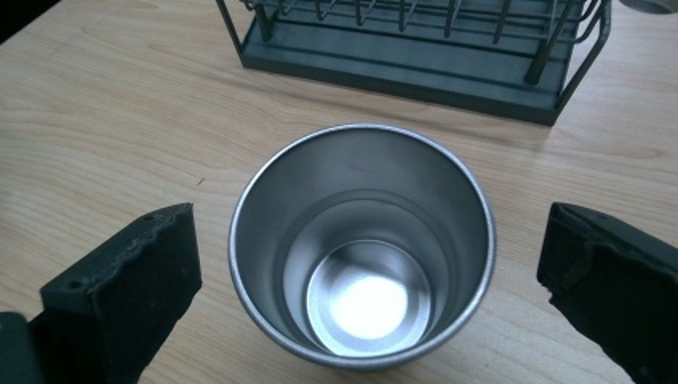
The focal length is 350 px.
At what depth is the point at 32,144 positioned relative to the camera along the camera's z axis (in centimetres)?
26.3

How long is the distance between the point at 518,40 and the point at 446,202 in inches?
6.27

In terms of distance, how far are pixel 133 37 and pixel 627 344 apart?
15.71 inches

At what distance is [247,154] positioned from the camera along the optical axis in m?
0.233

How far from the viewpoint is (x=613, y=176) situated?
0.193 m

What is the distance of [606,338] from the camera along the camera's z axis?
69mm

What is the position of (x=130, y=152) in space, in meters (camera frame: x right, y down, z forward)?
(-0.148, -0.028, 0.246)

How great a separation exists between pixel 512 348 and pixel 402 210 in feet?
0.268

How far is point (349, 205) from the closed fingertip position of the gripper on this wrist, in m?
0.037

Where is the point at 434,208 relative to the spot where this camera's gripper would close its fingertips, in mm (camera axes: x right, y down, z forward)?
(27, 0, 18)

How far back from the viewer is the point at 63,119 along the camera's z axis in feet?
0.902

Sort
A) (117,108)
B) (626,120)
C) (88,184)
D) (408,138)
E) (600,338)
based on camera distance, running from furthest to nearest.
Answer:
(117,108)
(88,184)
(626,120)
(408,138)
(600,338)

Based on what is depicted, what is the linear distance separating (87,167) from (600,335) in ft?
0.961

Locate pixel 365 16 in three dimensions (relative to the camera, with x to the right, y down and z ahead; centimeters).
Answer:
(1.8, -12.0, 23.7)

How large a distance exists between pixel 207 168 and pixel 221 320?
10.1cm

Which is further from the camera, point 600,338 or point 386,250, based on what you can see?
point 386,250

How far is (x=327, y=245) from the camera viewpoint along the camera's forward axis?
0.159 m

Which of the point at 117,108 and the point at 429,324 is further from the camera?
the point at 117,108

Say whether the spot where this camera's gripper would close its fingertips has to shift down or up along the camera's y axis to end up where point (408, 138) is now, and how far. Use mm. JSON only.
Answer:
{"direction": "up", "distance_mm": 25}

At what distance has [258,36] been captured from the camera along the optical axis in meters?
0.270

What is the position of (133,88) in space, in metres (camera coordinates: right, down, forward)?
(-0.169, -0.085, 0.285)

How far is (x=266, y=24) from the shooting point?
25.9 cm

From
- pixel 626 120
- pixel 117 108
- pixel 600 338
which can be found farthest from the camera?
pixel 117 108

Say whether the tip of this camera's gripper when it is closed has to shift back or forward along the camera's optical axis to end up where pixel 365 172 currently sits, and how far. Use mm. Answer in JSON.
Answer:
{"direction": "forward", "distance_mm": 24}

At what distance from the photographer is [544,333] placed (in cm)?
15.6

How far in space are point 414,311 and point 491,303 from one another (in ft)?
0.136

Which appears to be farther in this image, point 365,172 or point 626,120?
point 626,120
